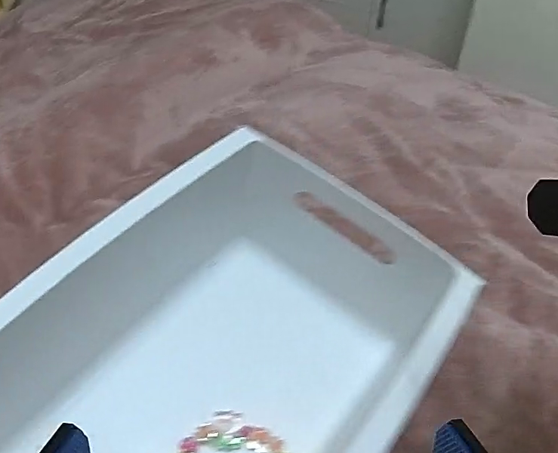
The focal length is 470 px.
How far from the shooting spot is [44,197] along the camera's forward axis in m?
0.370

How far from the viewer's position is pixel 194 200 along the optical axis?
0.281 m

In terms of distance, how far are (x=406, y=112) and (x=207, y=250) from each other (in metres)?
0.376

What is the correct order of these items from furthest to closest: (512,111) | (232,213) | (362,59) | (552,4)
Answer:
1. (552,4)
2. (362,59)
3. (512,111)
4. (232,213)

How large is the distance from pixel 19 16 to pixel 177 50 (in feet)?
2.032

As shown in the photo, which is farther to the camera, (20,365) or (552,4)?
(552,4)

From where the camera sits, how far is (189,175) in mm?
271

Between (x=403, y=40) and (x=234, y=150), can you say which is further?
(x=403, y=40)

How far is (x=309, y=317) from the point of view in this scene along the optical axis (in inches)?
13.15

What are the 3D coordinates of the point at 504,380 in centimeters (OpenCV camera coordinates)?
(17.3, 11.1, 30.9)

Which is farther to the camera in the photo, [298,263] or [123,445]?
[298,263]

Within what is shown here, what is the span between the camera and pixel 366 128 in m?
0.534

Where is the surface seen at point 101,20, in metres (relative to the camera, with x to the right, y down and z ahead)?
(-0.330, -0.409, 0.786)

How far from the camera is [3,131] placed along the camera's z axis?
43.6cm

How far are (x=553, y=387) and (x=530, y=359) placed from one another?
0.031 metres

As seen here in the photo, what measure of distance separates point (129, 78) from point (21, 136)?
14.2 centimetres

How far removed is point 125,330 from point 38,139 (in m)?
0.240

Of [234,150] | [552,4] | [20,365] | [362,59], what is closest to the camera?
[20,365]

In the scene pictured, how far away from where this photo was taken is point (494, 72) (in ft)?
3.757

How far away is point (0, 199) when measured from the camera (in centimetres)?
35.8

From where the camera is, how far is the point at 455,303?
0.243 meters

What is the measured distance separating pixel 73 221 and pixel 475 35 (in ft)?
3.796

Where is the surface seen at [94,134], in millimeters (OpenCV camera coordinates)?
(-178, -94, 424)
